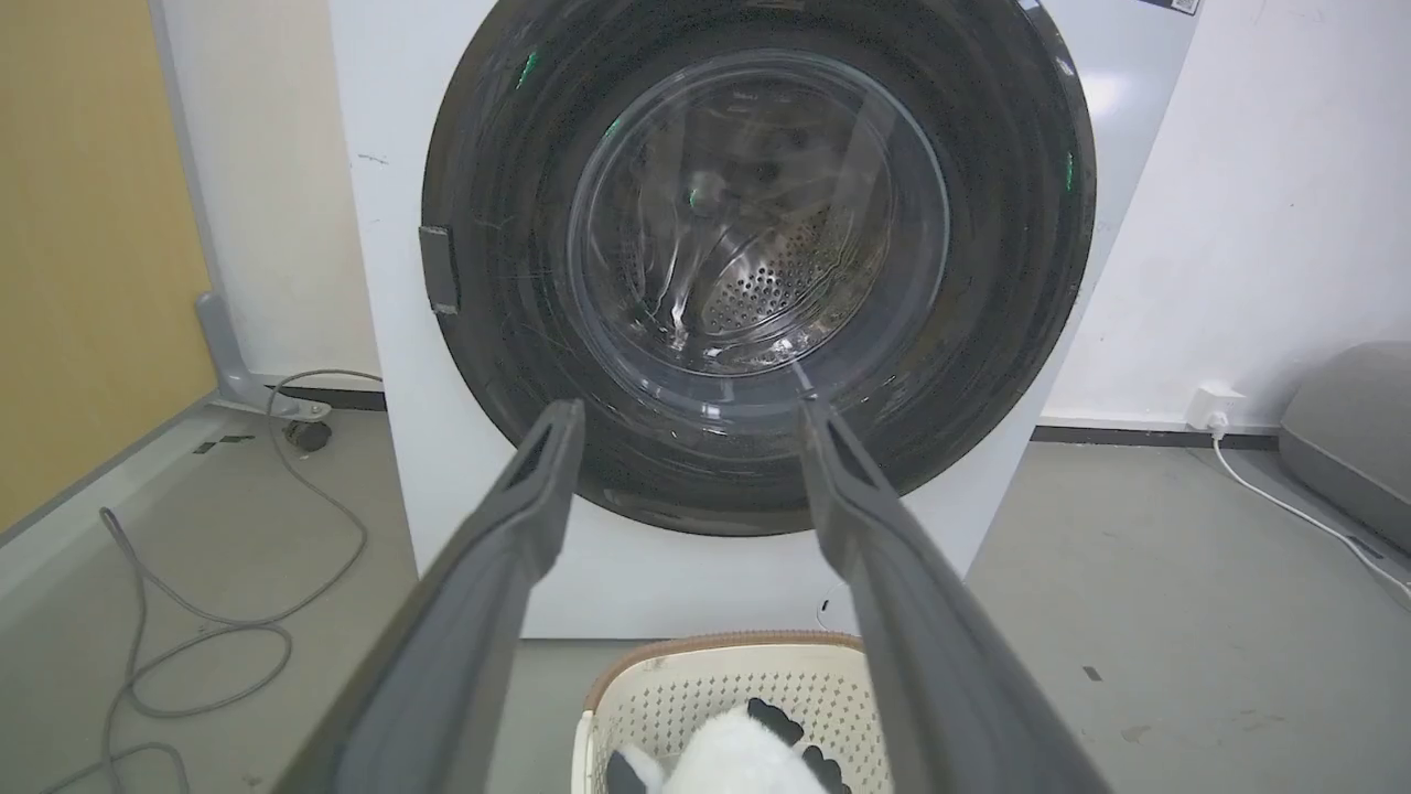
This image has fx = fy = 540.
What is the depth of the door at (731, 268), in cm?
39.7
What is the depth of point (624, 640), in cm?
64.7
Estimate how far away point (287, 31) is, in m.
0.75
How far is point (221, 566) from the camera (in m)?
0.70
